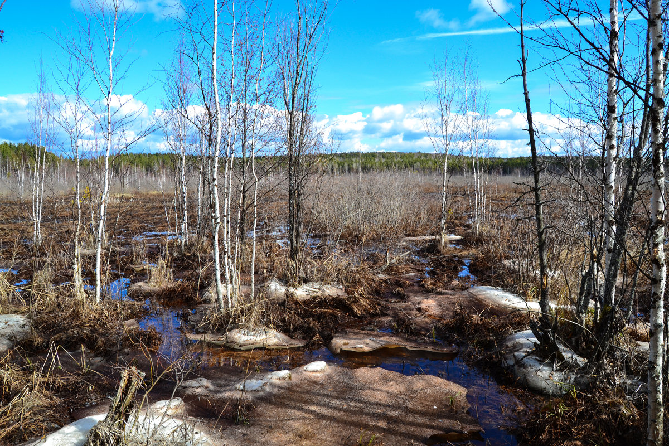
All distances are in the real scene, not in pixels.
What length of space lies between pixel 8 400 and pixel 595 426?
4.98 m

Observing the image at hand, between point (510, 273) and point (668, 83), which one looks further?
point (510, 273)

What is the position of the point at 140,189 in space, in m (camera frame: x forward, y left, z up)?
(36.12, 17.51, 3.05)

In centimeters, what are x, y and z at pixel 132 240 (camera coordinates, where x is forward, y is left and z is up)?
(1015, 513, -45)

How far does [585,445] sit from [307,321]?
3704 mm

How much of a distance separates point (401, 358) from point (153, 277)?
204 inches

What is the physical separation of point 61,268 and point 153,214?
40.0ft

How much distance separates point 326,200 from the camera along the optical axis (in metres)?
12.8

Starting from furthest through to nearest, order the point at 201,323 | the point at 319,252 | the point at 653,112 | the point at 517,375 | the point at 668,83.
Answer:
the point at 319,252, the point at 201,323, the point at 517,375, the point at 668,83, the point at 653,112

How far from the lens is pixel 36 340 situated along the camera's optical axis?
16.2 ft

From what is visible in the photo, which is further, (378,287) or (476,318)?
(378,287)

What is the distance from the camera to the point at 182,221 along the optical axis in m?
9.99

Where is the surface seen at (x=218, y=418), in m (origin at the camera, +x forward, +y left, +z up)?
(3.47, 1.00, -1.70)

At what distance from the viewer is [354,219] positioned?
524 inches

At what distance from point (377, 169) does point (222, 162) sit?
1620 centimetres

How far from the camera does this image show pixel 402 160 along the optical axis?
46.3m

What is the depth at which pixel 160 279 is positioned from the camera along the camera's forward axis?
778cm

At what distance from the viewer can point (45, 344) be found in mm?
5004

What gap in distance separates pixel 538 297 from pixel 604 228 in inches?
118

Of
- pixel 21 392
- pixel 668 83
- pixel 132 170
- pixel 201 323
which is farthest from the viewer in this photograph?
pixel 132 170

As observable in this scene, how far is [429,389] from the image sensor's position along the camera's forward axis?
13.5ft

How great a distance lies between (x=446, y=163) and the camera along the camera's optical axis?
11.1 meters
